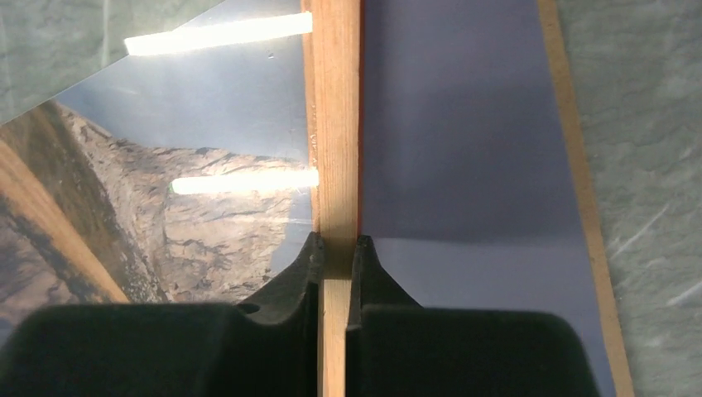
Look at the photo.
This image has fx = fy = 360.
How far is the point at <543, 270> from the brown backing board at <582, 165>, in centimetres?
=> approx 5.0 centimetres
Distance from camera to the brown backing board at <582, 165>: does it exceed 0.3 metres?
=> No.
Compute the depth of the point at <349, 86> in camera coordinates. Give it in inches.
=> Its depth is about 4.4 inches.
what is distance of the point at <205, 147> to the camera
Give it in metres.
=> Around 0.150 metres.
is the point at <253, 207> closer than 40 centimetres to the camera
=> Yes.
